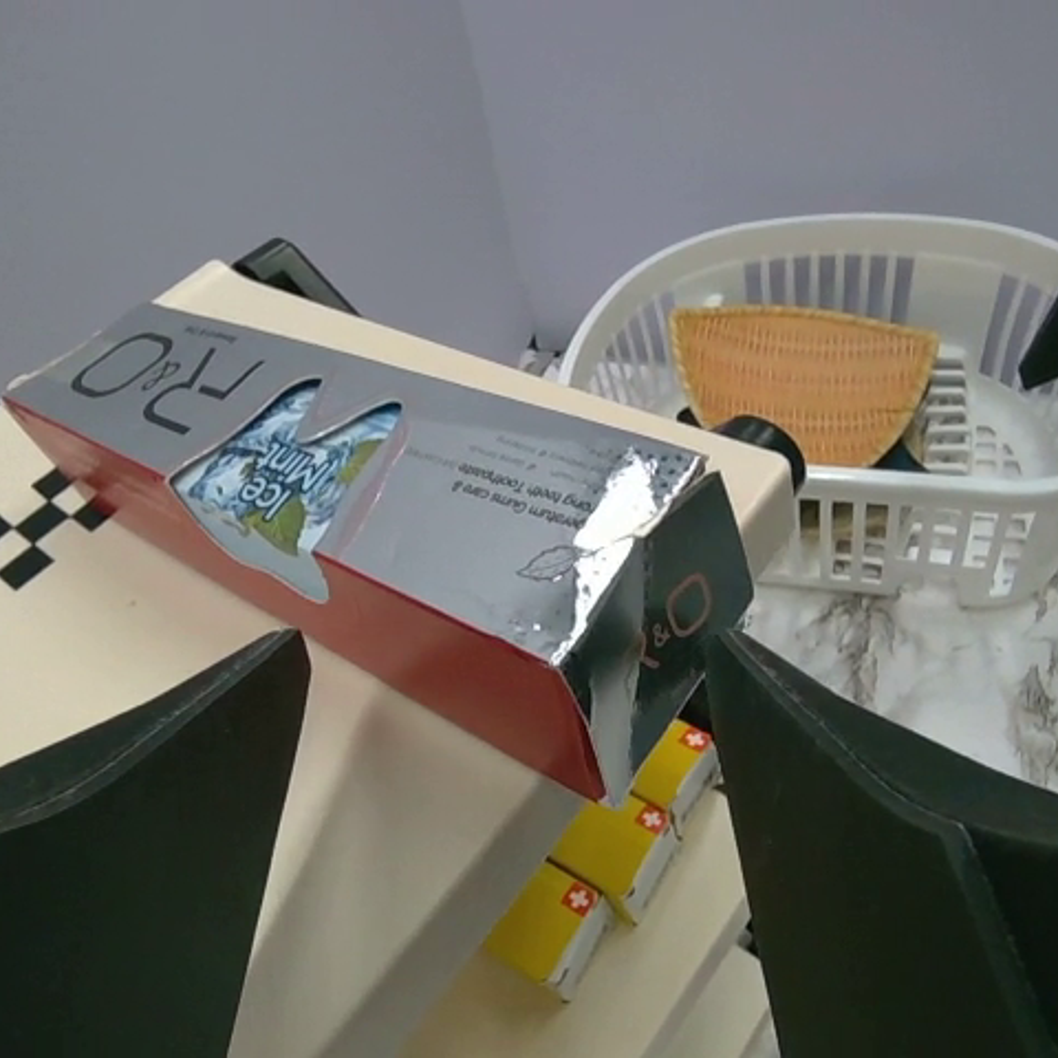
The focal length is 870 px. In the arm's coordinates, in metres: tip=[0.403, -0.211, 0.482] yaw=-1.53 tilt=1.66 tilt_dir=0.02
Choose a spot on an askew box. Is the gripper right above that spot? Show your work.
Askew box: at (530, 563)
Spot straight below the gripper: (495, 648)
Error right in the picture ≈ 0.011 m
Error up in the picture ≈ 0.001 m
Picture right, in the arm's axes = (cos(yaw), sin(yaw)) = (cos(-1.53), sin(-1.53)) = (0.041, -0.999)
Picture up, in the arm's axes = (-sin(yaw), cos(yaw)) = (0.999, 0.041)
Move = error right × picture right + error up × picture up = 0.011 × (0.041, -0.999) + 0.001 × (0.999, 0.041) = (0.001, -0.011) m
Goal = tip + move = (0.403, -0.211) + (0.001, -0.011) = (0.404, -0.222) m
Distance to move = √(0.001² + (-0.011)²) = 0.011 m
Lined up (within 0.02 m)? 0.011 < 0.02, so yes
